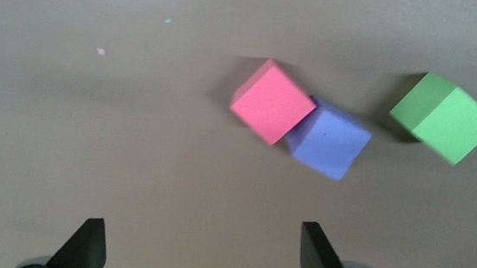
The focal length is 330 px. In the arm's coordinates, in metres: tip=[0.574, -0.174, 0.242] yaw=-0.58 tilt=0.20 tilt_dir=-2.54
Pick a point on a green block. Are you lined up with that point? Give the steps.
Green block: at (444, 118)
Where the gripper would land: (231, 108)
Offset right in the picture ≈ 0.212 m
Offset up in the picture ≈ 0.006 m, ignoring height (the point only appears below the landing spot because of the viewpoint)
Picture right, in the arm's axes = (cos(yaw), sin(yaw)) = (cos(-0.58), sin(-0.58)) = (0.836, -0.548)
Picture up, in the arm's axes = (-sin(yaw), cos(yaw)) = (0.548, 0.836)
Move = offset right × picture right + offset up × picture up = 0.212 × (0.836, -0.548) + 0.006 × (0.548, 0.836) = (0.181, -0.111) m
Target = tip + move = (0.574, -0.174) + (0.181, -0.111) = (0.755, -0.285) m
Length of the move = √(0.181² + (-0.111)²) = 0.212 m
Lined up (within 0.02 m)? 0.212 ≥ 0.02, so no
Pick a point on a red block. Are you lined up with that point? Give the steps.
Red block: at (272, 100)
Where the gripper would land: (231, 108)
Offset right in the picture ≈ 0.045 m
Offset up in the picture ≈ 0.025 m
Picture right, in the arm's axes = (cos(yaw), sin(yaw)) = (cos(-0.58), sin(-0.58)) = (0.836, -0.548)
Picture up, in the arm's axes = (-sin(yaw), cos(yaw)) = (0.548, 0.836)
Move = offset right × picture right + offset up × picture up = 0.045 × (0.836, -0.548) + 0.025 × (0.548, 0.836) = (0.051, -0.004) m
Target = tip + move = (0.574, -0.174) + (0.051, -0.004) = (0.625, -0.178) m
Length of the move = √(0.051² + (-0.004)²) = 0.051 m
Lined up (within 0.02 m)? 0.051 ≥ 0.02, so no
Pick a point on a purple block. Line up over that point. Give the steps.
Purple block: at (327, 138)
Where the gripper would land: (231, 108)
Offset right in the picture ≈ 0.099 m
Offset up in the picture ≈ -0.014 m
Picture right, in the arm's axes = (cos(yaw), sin(yaw)) = (cos(-0.58), sin(-0.58)) = (0.836, -0.548)
Picture up, in the arm's axes = (-sin(yaw), cos(yaw)) = (0.548, 0.836)
Move = offset right × picture right + offset up × picture up = 0.099 × (0.836, -0.548) + (-0.014) × (0.548, 0.836) = (0.075, -0.066) m
Target = tip + move = (0.574, -0.174) + (0.075, -0.066) = (0.649, -0.240) m
Length of the move = √(0.075² + (-0.066)²) = 0.100 m
Lined up to begin with (within 0.02 m)? 0.100 ≥ 0.02, so no
